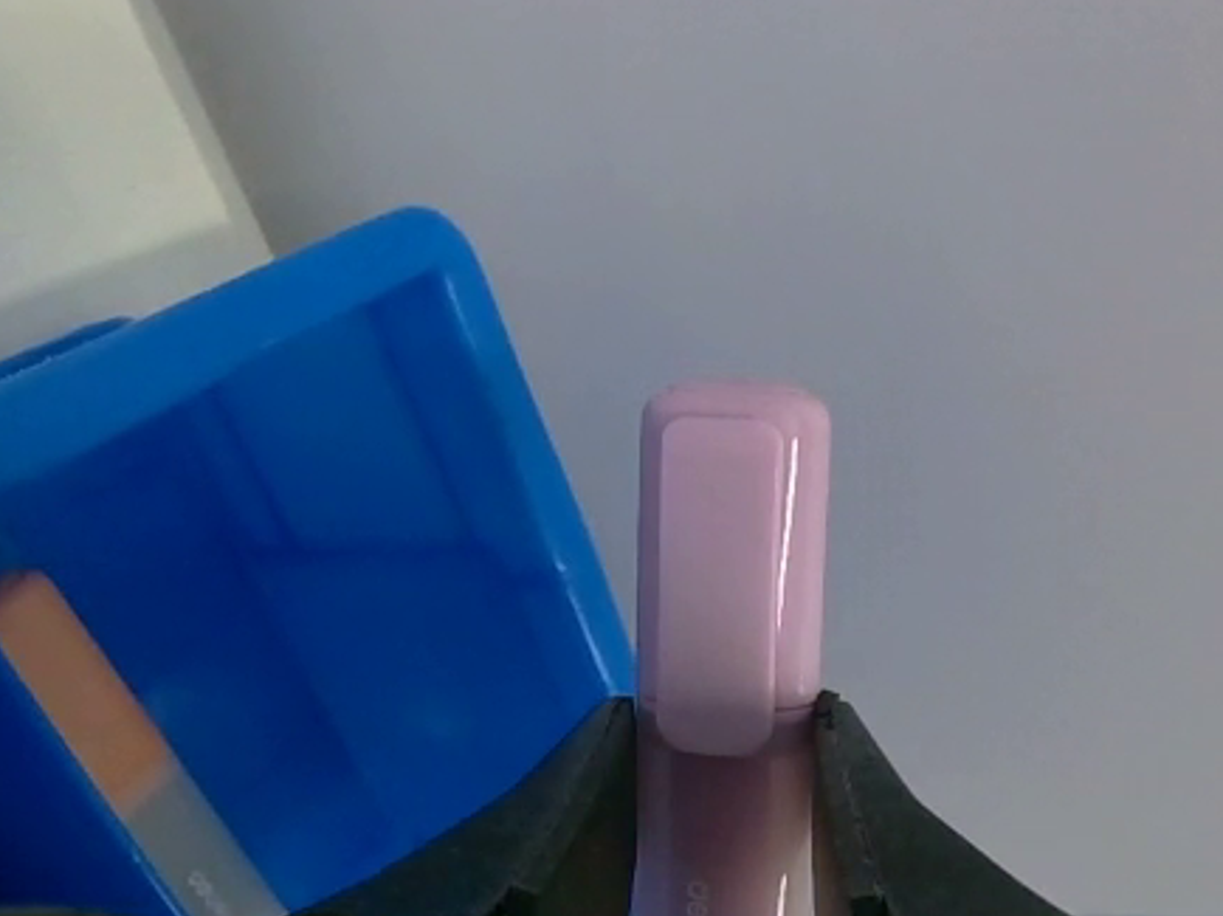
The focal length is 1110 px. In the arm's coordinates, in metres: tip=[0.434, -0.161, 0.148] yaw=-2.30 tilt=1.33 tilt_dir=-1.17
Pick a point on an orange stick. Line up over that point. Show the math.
Orange stick: pixel (77, 655)
Going straight down, the gripper lands at: (160, 747)
Gap right in the picture ≈ -0.028 m
Gap up in the picture ≈ 0.013 m
Picture right, in the arm's axes = (cos(yaw), sin(yaw)) = (cos(-2.30), sin(-2.30)) = (-0.666, -0.746)
Picture up, in the arm's axes = (-sin(yaw), cos(yaw)) = (0.746, -0.666)
Move = gap right × picture right + gap up × picture up = -0.028 × (-0.666, -0.746) + 0.013 × (0.746, -0.666) = (0.028, 0.012) m
Target = tip + move = (0.434, -0.161) + (0.028, 0.012) = (0.462, -0.149) m
Length of the move = √(0.028² + 0.012²) = 0.030 m
Lined up before moving (within 0.02 m)? 0.030 ≥ 0.02, so no
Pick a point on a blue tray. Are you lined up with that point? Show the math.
Blue tray: pixel (373, 364)
Going straight down, the gripper lands at: (160, 747)
Gap right in the picture ≈ -0.002 m
Gap up in the picture ≈ 0.065 m
Picture right, in the arm's axes = (cos(yaw), sin(yaw)) = (cos(-2.30), sin(-2.30)) = (-0.666, -0.746)
Picture up, in the arm's axes = (-sin(yaw), cos(yaw)) = (0.746, -0.666)
Move = gap right × picture right + gap up × picture up = -0.002 × (-0.666, -0.746) + 0.065 × (0.746, -0.666) = (0.050, -0.042) m
Target = tip + move = (0.434, -0.161) + (0.050, -0.042) = (0.484, -0.203) m
Length of the move = √(0.050² + (-0.042)²) = 0.065 m
Lined up (within 0.02 m)? 0.065 ≥ 0.02, so no
